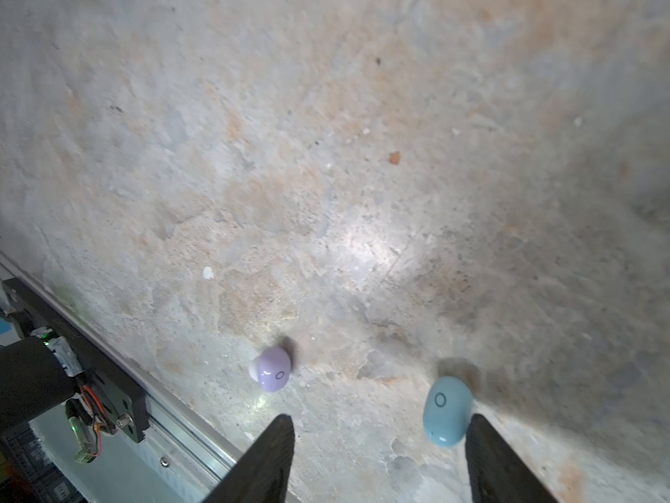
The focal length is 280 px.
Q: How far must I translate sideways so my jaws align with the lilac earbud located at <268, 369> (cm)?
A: left 4.8 centimeters
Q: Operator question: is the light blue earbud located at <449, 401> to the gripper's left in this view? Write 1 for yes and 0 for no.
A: 0
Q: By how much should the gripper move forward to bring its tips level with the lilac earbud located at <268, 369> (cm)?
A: 3.8 centimeters
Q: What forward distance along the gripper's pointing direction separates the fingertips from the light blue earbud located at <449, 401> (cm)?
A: 0.6 centimeters
